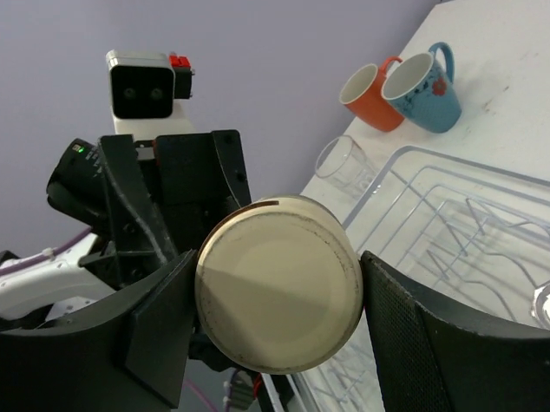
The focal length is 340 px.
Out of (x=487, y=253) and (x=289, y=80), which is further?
(x=289, y=80)

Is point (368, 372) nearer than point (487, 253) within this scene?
No

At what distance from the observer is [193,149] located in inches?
9.37

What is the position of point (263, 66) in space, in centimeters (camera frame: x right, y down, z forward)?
(-2.3, -27.6, 67.8)

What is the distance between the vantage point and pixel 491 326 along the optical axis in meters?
0.07

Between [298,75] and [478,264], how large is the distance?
508 mm

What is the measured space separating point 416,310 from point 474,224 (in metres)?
0.37

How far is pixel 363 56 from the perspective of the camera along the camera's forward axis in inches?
28.77

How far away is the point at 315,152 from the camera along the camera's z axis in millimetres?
777

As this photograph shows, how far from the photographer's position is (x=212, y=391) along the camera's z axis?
623 mm

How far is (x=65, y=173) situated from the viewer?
281mm

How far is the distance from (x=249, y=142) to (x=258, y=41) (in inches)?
7.73

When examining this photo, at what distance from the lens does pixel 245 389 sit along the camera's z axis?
0.54 meters

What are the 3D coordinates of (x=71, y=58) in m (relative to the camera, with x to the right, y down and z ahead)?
(-0.343, -0.249, 0.580)

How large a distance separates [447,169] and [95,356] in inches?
19.36

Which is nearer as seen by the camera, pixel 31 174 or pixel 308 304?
pixel 308 304

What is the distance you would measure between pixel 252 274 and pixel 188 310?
0.03 meters

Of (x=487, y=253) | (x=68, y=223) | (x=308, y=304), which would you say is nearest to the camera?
(x=308, y=304)

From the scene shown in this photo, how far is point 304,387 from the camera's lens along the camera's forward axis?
45.7 centimetres

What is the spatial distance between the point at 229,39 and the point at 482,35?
0.44m

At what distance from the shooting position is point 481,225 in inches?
14.94

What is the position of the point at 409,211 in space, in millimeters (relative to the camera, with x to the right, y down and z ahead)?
(192, 7, 482)

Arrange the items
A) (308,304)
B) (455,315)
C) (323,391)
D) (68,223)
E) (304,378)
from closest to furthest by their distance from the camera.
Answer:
1. (455,315)
2. (308,304)
3. (323,391)
4. (304,378)
5. (68,223)
